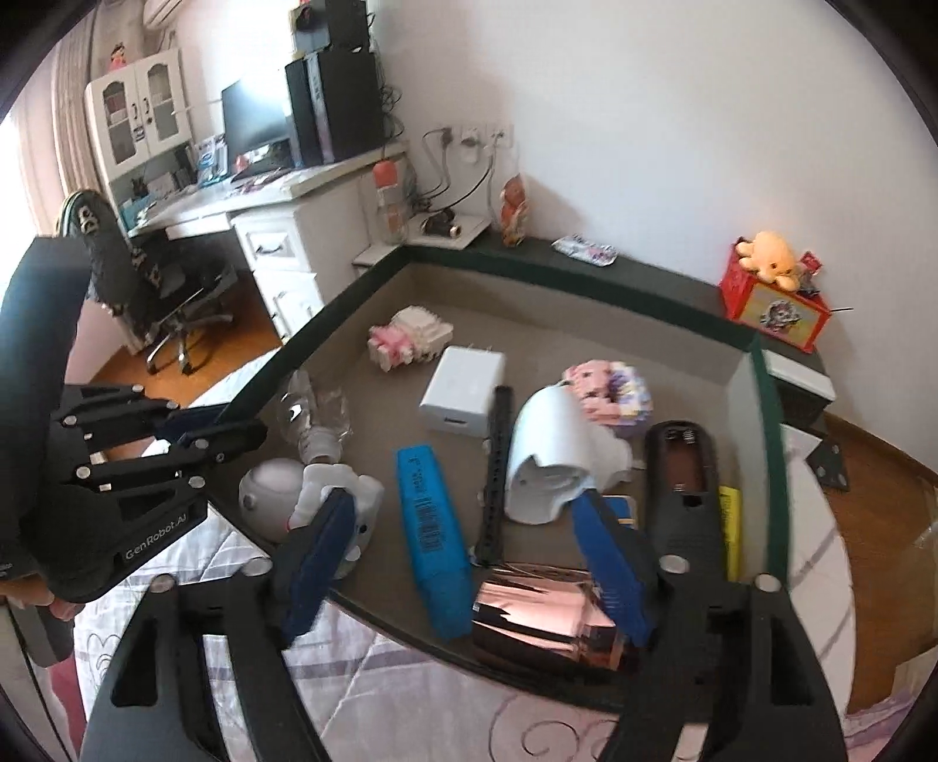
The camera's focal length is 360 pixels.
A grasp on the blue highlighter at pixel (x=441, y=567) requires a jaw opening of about 25 mm.
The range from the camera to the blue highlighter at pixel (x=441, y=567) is 146 mm.
